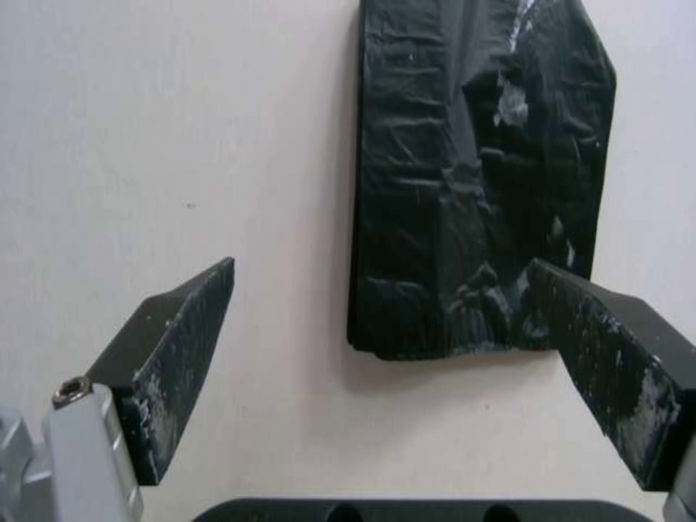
the pack at (478, 180) distance from lens: 36.4 centimeters.
sensor-to-pixel (299, 356) distance: 39.5 centimeters.
Distance (pixel (427, 174), the pack at (478, 180)): 5.9 centimeters.
viewer distance to pixel (369, 425): 41.3 centimeters.
